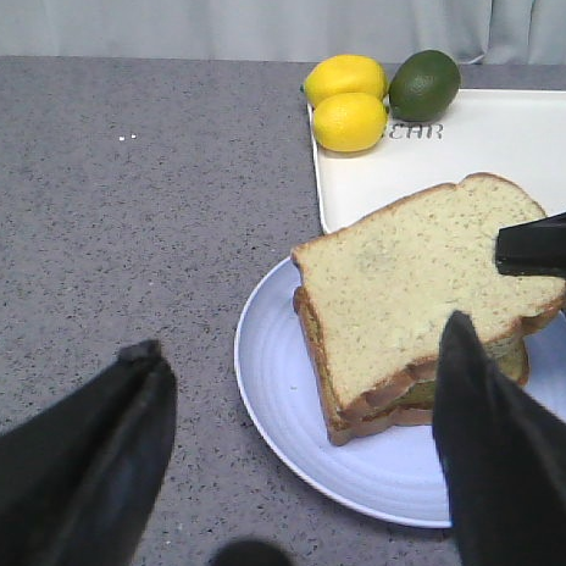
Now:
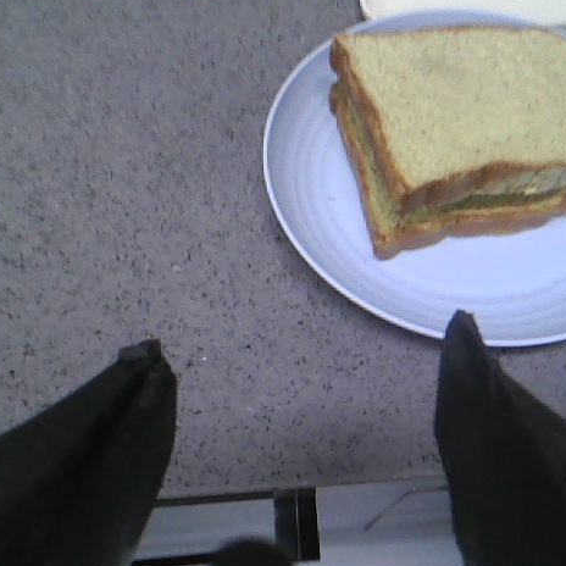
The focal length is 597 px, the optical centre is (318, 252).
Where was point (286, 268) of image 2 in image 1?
[249, 453]
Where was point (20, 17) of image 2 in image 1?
[32, 225]
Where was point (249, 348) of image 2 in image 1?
[211, 532]
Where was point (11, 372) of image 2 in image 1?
out of view
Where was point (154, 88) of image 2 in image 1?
[143, 287]
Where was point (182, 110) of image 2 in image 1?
[166, 307]
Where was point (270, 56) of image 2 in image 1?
[245, 263]
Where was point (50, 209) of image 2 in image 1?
[39, 394]
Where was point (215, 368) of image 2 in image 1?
[177, 552]
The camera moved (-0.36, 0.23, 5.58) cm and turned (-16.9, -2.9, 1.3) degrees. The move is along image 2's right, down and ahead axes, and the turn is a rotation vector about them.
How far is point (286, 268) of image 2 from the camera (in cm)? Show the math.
Match in image 1: (249, 453)
Lens distortion: small
Corrected for the turn = (249, 453) rotated by (16.9, 2.9, -1.3) degrees = (285, 270)
Disparity in y = 270 - 268 = 2 px, too small to triangulate
Estimated depth ≈ 31.7 cm
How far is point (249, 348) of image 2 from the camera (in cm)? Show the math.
Match in image 1: (211, 532)
Lens distortion: small
Corrected for the turn = (211, 532) rotated by (16.9, 2.9, -1.3) degrees = (254, 339)
Disparity in y = 339 - 348 = -9 px, too small to triangulate
Estimated depth ≈ 29.5 cm
